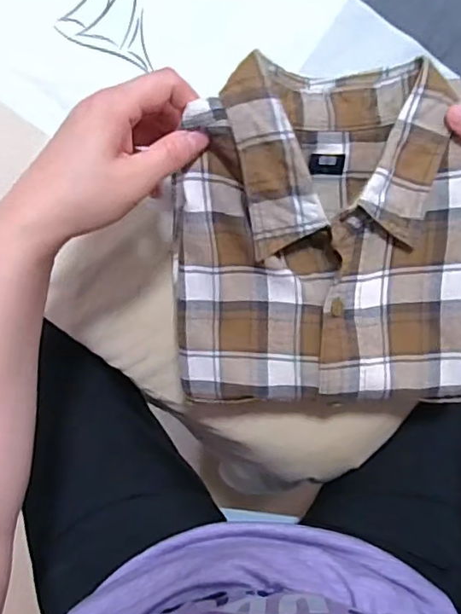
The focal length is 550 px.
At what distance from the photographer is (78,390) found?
0.521m

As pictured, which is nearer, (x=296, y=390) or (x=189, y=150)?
(x=189, y=150)

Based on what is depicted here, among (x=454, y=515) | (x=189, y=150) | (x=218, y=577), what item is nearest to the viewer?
(x=189, y=150)

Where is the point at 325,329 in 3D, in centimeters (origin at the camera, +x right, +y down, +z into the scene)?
(7.1, 2.0, 41.6)

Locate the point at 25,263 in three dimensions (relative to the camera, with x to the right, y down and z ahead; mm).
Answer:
(-123, -23, 333)

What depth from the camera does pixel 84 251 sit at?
49.3cm

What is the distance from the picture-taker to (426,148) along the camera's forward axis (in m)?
0.418

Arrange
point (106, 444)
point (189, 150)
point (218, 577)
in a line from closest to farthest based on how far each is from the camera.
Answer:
point (189, 150), point (218, 577), point (106, 444)

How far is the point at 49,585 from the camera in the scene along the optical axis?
0.479m

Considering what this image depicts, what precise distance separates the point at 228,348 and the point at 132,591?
215 millimetres

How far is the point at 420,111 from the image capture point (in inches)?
16.47

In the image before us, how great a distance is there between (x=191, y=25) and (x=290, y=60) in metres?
0.088

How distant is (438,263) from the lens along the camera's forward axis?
419 mm

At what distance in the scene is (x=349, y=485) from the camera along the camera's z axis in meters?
0.528

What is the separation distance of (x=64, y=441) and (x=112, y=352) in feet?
0.323

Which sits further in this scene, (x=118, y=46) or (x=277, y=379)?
(x=118, y=46)

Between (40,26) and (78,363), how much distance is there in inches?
11.44

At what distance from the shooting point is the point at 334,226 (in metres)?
0.413

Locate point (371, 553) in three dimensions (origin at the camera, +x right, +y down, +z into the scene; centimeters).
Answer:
(12.2, 21.4, 45.1)

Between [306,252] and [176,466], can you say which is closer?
[306,252]

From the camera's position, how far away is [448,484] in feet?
1.560

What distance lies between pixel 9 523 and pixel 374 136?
1.263ft

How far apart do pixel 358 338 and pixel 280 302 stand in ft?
0.215
